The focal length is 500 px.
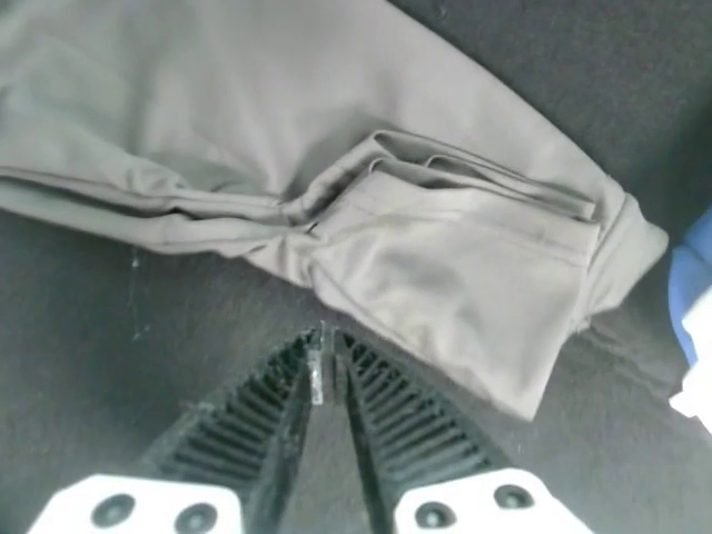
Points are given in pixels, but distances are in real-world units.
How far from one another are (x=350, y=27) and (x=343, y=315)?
0.135 metres

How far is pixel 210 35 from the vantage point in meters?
0.235

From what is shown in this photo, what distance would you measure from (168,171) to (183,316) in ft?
0.232

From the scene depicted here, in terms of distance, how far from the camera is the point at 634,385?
0.874ft

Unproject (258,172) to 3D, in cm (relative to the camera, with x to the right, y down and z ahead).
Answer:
(-4.3, -4.1, 23.8)

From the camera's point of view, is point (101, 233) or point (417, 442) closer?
point (417, 442)

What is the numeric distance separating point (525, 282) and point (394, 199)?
0.240 feet

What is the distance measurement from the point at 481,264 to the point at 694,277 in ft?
0.301

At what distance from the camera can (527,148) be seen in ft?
0.791

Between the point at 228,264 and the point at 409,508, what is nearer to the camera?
the point at 409,508

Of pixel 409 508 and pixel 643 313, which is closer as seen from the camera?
pixel 409 508

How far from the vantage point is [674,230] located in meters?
0.253

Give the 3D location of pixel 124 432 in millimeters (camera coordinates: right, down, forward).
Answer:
(-115, 88, 259)

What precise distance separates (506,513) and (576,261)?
0.600 feet

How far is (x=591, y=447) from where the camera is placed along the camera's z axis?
0.890 ft

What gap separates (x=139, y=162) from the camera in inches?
9.36

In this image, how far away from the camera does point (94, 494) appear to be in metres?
0.075

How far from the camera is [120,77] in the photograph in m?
0.239

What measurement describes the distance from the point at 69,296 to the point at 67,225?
0.035 m

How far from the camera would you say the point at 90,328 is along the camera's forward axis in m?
0.249

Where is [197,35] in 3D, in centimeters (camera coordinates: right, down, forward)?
(-7.1, -10.4, 23.5)
